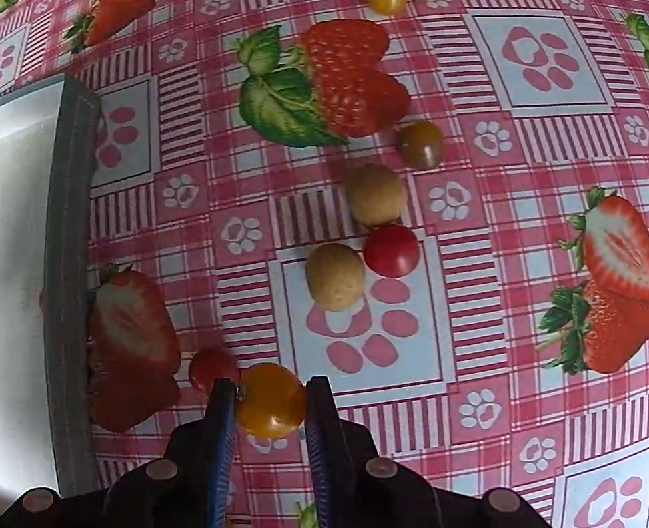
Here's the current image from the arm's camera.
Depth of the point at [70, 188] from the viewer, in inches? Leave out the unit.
6.9
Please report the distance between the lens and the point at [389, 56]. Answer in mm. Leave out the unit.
191
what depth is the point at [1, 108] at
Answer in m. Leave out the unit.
0.186
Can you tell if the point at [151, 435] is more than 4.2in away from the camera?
Yes
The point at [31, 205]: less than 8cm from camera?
No
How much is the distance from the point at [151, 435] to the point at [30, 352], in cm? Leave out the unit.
9.1
